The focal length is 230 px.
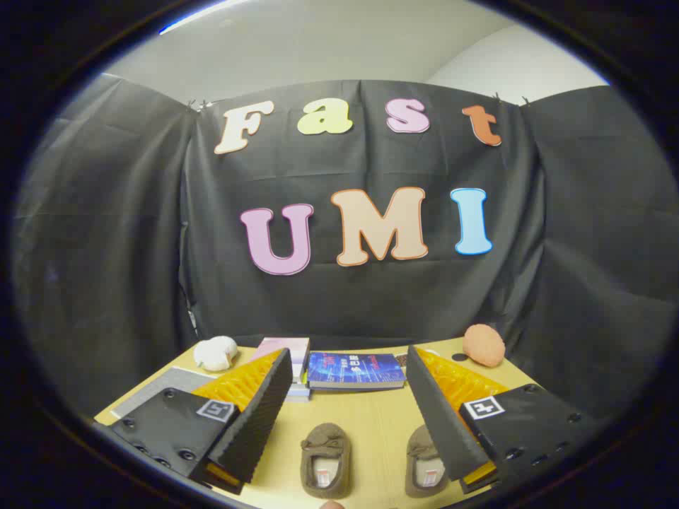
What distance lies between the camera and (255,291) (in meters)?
0.916

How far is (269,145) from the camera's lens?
0.856 meters

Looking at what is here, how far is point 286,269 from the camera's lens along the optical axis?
89.9cm

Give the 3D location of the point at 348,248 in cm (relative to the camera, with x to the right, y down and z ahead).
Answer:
(3.3, -2.6, 87.1)

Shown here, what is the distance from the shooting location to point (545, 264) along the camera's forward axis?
743 mm

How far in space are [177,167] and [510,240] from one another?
1518 millimetres

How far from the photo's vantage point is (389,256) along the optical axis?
2.830 ft

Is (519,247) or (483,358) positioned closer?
(483,358)

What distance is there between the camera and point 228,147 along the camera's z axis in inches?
33.24

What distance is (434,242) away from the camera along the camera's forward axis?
844 mm

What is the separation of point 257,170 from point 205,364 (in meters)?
0.851

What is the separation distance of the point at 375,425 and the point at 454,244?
2.525 ft

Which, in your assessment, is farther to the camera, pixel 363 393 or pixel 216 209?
pixel 216 209

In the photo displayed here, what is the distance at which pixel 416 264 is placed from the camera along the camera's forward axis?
2.804 ft

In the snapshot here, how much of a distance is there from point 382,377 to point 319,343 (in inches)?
18.00

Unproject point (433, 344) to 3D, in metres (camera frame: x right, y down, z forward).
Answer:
(0.329, 0.367, 0.717)

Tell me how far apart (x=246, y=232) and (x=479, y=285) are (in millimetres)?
988

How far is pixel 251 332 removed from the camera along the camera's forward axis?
3.059 ft

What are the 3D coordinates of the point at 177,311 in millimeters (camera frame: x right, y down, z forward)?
(-801, 304, 899)

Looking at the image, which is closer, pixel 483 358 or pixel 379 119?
pixel 483 358

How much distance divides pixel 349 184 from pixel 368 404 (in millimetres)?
829
